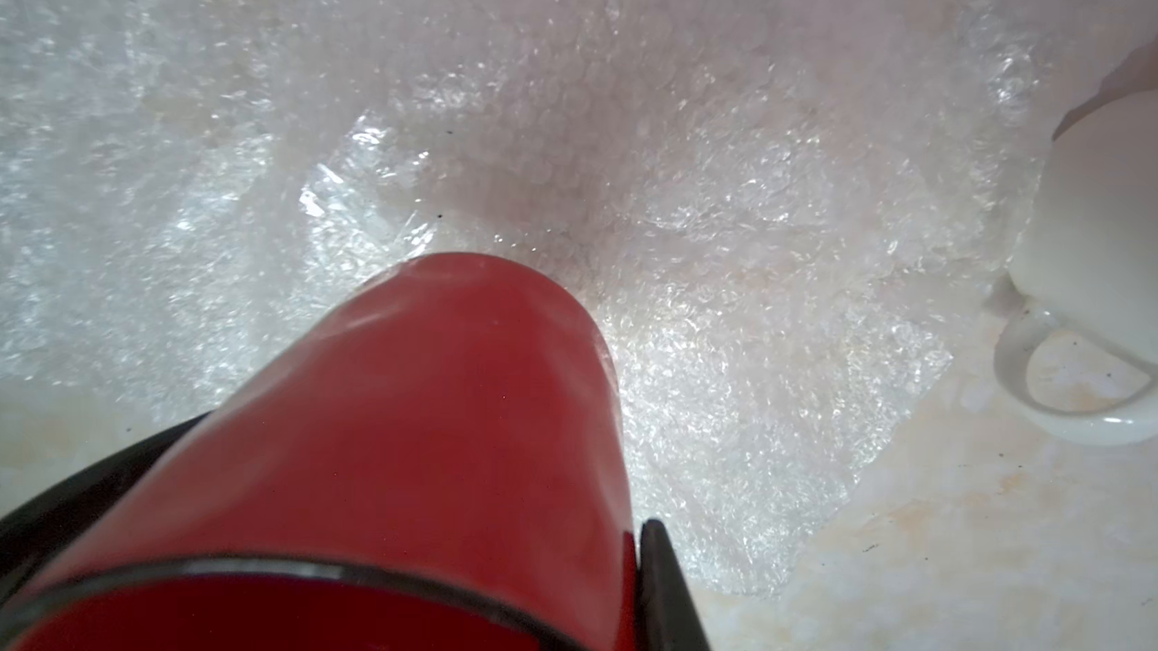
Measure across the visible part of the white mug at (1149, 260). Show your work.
Actual size ≈ 10.9 cm
Edges: (1149, 92), (1149, 436)
Size in pixels = 436 - 92 = 344 px
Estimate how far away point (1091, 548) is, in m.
0.238
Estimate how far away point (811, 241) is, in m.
0.188
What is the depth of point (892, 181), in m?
0.179
